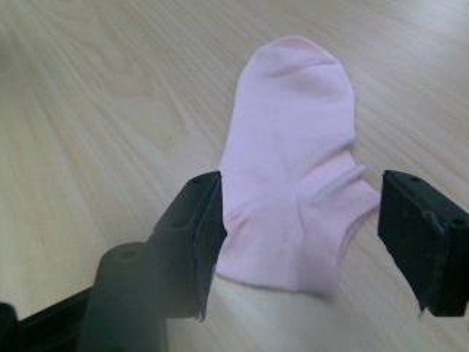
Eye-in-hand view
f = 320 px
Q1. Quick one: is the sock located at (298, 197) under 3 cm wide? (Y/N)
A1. N

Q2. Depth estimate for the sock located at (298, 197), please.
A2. Roughly 17.6 cm.

